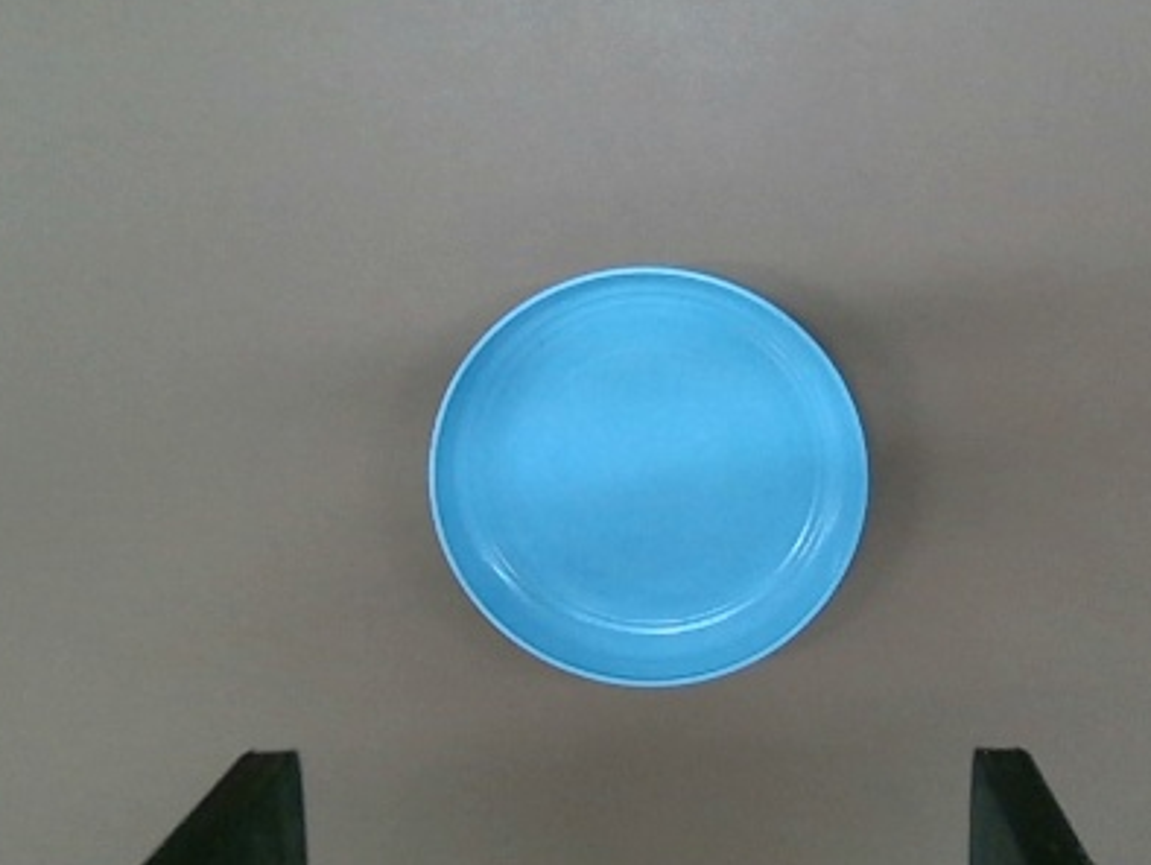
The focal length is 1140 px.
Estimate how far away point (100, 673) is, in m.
0.553
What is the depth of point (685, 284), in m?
0.504
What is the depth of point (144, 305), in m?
0.518
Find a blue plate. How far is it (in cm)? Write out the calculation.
Pixel: (649, 448)
Opposite edges: (430, 477), (866, 477)
Span in the image = 866 - 430 = 436 px
True span ≈ 19.7 cm
Distance = focal length × true span / span in the image = 1140 × 19.7 / 436 = 51.5 cm
